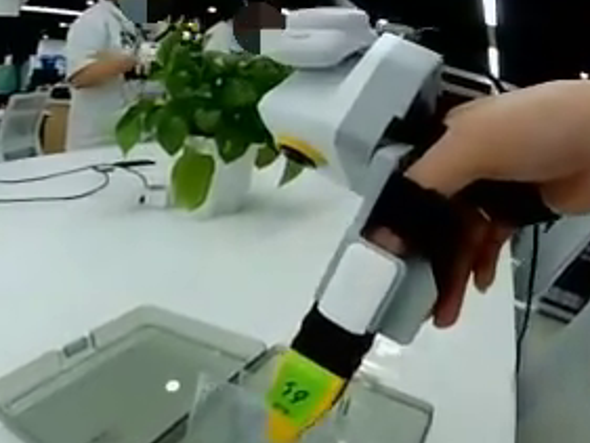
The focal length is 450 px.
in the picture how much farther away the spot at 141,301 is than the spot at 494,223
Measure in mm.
207
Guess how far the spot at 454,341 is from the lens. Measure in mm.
449
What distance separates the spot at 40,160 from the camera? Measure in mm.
1031
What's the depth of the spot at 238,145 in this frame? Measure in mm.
698
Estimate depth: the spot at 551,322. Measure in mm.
2569
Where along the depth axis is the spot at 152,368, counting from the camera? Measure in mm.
276
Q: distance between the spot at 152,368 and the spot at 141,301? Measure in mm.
144
